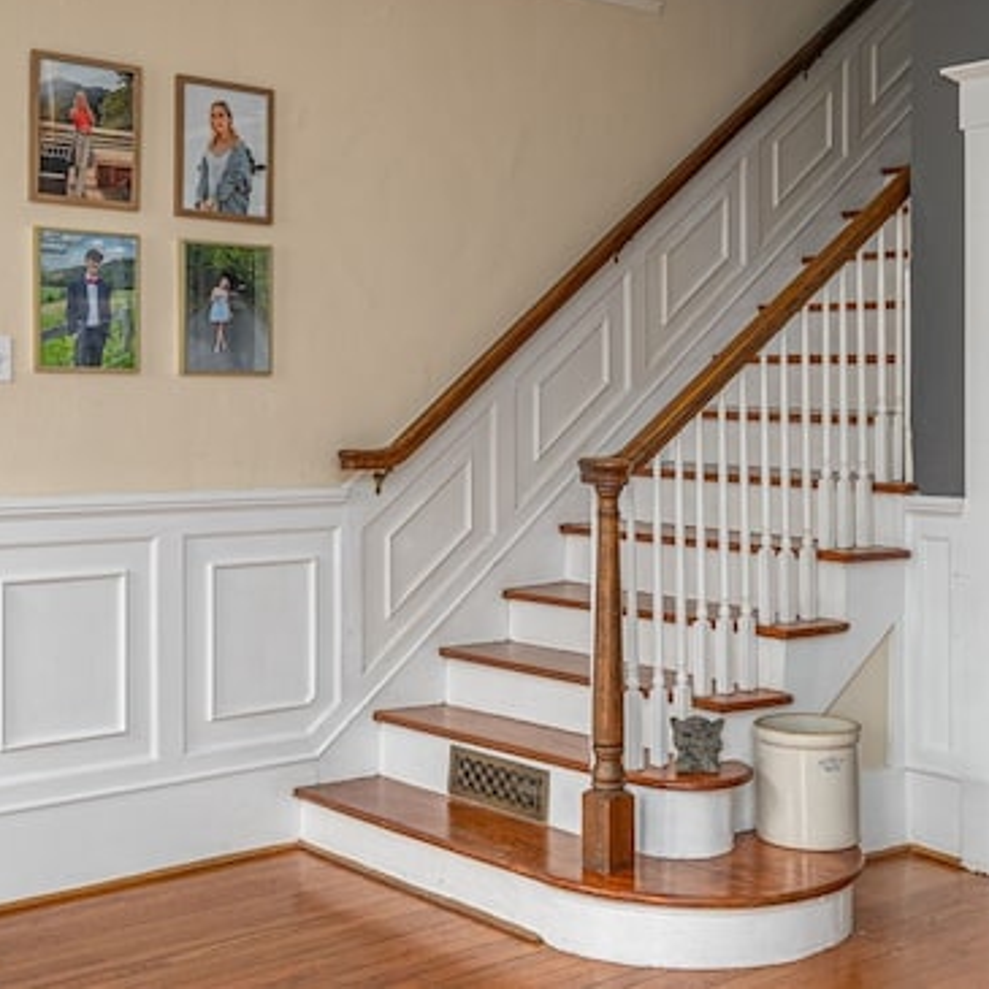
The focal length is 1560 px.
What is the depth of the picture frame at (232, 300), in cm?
428.5
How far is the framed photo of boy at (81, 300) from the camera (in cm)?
404.3
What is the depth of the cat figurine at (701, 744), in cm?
377.1
